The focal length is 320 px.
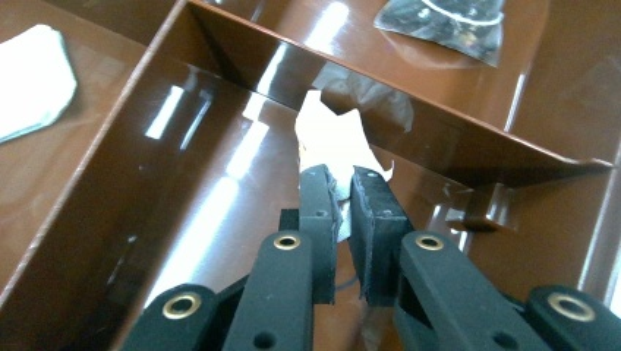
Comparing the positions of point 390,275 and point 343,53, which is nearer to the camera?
point 390,275

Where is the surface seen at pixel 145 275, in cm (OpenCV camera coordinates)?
(-6.4, 3.9, 12.3)

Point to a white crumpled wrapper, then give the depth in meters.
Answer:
[333, 135], 0.100 meters

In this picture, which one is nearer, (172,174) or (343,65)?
(343,65)

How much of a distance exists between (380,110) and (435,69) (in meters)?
0.056

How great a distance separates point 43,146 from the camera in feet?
0.430

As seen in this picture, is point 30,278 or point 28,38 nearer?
point 30,278

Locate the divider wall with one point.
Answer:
(410, 110)

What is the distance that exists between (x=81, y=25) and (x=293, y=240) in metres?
0.145

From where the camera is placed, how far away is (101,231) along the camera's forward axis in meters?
0.102

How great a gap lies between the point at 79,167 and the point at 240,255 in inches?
2.50

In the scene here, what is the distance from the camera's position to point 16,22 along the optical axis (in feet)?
0.457

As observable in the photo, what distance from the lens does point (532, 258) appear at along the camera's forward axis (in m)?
0.093

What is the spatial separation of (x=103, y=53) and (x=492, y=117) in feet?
0.564

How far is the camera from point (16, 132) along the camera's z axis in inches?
5.07

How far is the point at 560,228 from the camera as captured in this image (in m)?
0.086

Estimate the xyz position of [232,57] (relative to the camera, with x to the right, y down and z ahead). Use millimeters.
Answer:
(-28, -42, 114)

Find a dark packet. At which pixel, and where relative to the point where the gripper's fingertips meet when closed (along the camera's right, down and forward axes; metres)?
(445, 22), offset (0.045, -0.069, 0.014)

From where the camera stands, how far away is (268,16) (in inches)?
5.59

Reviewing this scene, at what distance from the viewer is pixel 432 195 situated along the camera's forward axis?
130mm
